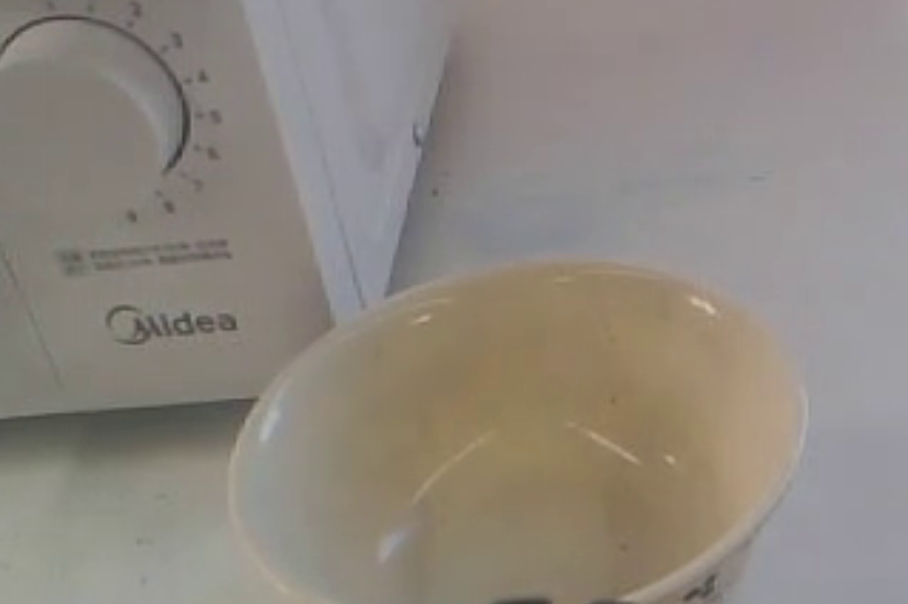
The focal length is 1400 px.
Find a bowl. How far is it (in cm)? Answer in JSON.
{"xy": [519, 443], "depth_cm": 38.0}
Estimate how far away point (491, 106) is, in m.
0.594
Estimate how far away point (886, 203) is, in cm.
49.0
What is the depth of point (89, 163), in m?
0.336
